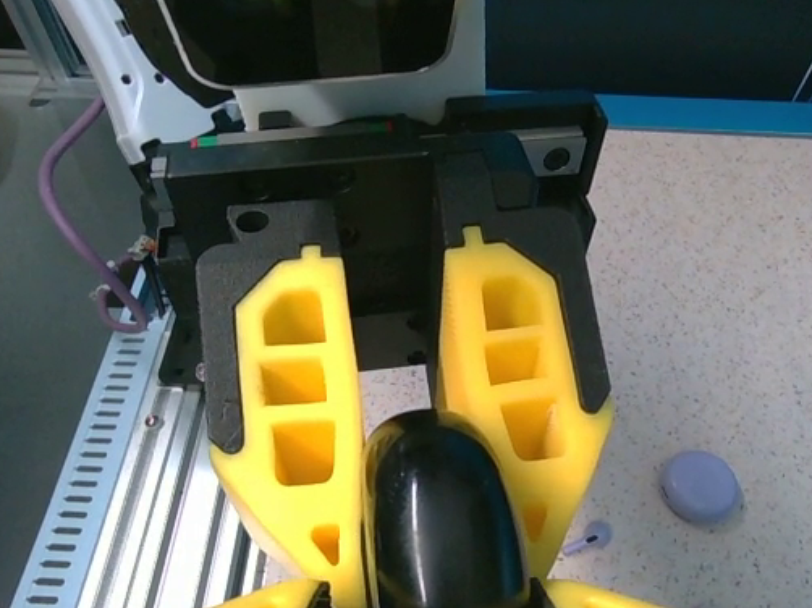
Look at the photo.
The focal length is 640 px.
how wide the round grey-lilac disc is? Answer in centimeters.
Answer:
5.0
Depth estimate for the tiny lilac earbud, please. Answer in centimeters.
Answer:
40.4
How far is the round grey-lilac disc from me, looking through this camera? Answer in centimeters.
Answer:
41.4
